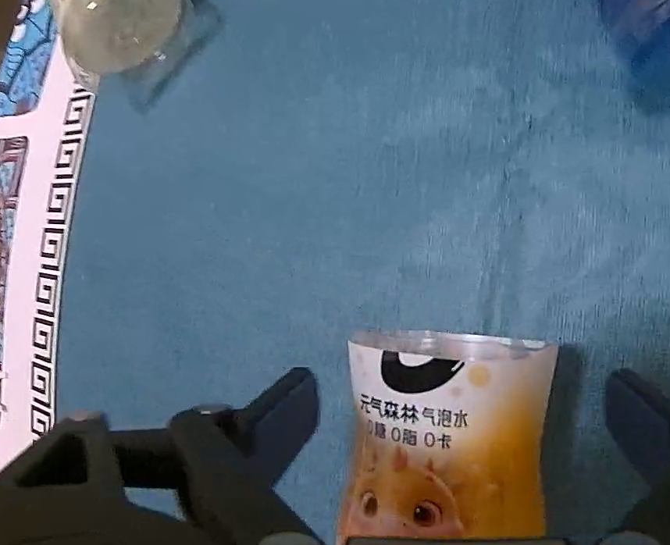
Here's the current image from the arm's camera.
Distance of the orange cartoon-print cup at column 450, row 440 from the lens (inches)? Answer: 5.2in.
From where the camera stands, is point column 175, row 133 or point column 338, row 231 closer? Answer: The closer one is point column 338, row 231.
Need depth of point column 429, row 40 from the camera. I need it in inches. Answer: Around 8.1in.
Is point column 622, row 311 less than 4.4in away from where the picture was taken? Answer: No.
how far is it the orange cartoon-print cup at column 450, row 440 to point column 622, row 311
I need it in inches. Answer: roughly 3.0in
